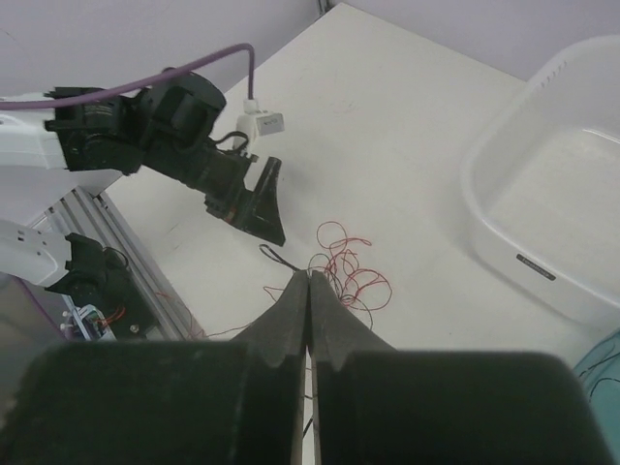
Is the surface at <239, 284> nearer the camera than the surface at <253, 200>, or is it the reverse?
The surface at <253, 200>
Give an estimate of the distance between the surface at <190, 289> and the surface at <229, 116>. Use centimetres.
Approximately 39.0 cm
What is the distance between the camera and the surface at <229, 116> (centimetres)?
Approximately 81.3 cm
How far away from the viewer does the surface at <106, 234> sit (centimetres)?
Approximately 73.6 cm
